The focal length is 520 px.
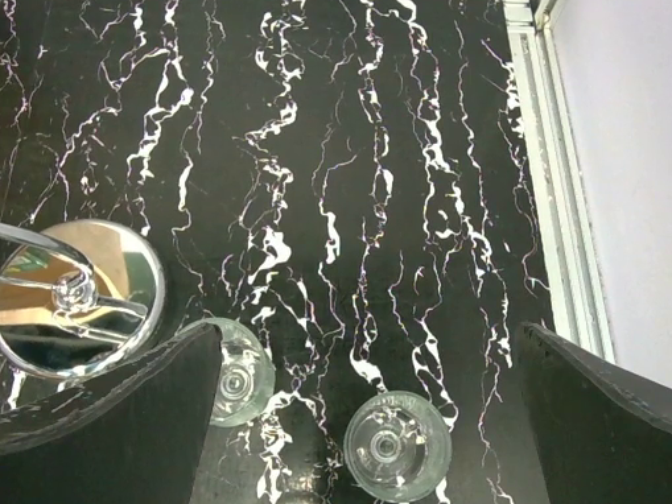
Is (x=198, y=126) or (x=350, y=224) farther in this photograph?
(x=198, y=126)

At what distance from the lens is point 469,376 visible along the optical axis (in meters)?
0.448

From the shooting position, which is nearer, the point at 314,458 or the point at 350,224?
the point at 314,458

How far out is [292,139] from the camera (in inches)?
21.01

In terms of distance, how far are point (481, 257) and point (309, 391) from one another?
20.3 cm

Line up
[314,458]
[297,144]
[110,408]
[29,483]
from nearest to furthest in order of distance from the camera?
[29,483] < [110,408] < [314,458] < [297,144]

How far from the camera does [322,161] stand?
1.722 ft

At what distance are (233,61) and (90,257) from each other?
0.255 meters

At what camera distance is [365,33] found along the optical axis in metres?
0.586

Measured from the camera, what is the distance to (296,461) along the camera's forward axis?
1.384 feet

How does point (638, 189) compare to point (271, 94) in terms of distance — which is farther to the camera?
point (271, 94)

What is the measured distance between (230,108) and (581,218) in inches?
15.00

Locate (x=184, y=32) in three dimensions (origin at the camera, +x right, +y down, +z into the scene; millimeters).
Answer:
(-164, -238, 580)

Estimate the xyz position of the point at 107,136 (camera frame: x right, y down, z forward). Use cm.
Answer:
(-22.5, -11.4, 53.1)

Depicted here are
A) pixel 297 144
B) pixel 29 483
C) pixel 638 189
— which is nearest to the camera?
pixel 29 483

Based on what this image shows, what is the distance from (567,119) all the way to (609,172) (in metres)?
0.096

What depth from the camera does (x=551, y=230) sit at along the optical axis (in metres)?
0.504

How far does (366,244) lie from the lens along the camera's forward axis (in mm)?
492

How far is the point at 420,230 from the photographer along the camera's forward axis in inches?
19.65

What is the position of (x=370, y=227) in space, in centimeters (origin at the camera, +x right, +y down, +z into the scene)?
(3.4, -2.3, 49.9)

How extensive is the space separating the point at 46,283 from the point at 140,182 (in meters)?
0.128

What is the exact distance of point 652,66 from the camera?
44.1 centimetres

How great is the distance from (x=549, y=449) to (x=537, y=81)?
54.8 cm
